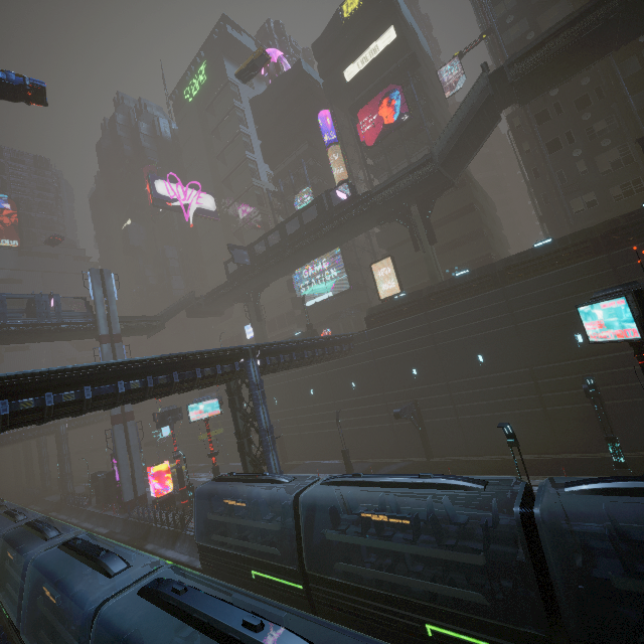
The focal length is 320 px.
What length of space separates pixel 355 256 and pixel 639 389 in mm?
31689

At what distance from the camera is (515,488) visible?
18750 mm

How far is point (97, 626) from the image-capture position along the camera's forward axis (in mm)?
8125

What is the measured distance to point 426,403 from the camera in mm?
27312

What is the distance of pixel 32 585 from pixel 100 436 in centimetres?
8042

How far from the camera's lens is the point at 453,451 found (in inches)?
1035

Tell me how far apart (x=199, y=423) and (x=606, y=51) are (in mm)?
59336

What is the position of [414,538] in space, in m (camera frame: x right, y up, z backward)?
(2.87, -6.77, -10.05)

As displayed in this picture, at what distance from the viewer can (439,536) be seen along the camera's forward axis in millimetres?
9672

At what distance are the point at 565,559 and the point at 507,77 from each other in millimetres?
30146

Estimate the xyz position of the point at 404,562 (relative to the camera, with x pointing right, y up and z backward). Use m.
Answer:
(3.19, -9.38, -12.54)

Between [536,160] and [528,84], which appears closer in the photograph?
[528,84]

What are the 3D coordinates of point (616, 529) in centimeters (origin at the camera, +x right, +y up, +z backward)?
(731, -516, -799)

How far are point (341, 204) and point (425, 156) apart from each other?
8.91 meters

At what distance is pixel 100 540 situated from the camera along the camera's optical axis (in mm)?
30547

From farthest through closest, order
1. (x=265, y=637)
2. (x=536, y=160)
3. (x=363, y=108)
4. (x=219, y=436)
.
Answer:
(x=219, y=436)
(x=363, y=108)
(x=536, y=160)
(x=265, y=637)

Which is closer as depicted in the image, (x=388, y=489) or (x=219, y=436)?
(x=388, y=489)

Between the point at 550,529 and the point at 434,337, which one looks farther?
the point at 434,337

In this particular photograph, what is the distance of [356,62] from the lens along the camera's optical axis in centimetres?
4175

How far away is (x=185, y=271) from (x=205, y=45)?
163ft

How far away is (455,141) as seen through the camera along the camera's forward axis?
2608 cm

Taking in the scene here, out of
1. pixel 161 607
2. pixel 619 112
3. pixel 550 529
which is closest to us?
pixel 161 607

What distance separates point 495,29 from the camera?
31062mm
